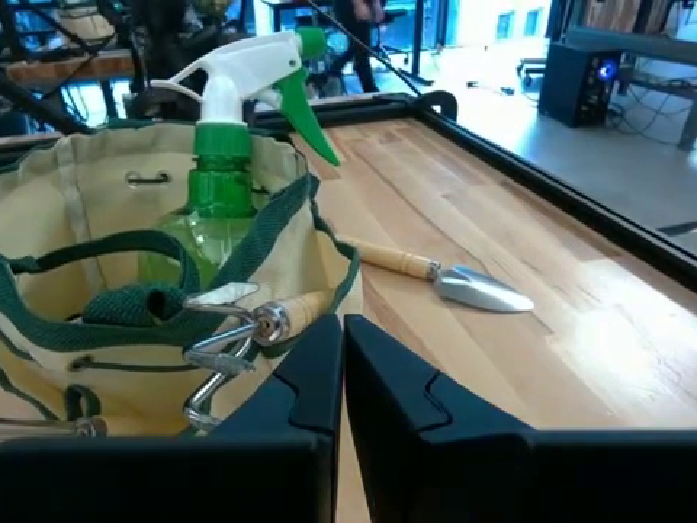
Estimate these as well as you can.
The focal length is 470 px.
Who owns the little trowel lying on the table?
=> Can't tell from the photo
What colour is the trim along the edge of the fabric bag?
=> Dark green
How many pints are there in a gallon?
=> There are 8 pints in a gallon.
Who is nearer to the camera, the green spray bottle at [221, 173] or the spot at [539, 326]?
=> The green spray bottle at [221, 173].
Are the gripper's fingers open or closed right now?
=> The gripper is closed, with its fingertips together.
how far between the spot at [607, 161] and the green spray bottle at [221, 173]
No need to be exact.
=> Roughly 308 centimetres.
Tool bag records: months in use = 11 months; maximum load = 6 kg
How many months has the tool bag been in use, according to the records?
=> 11 months
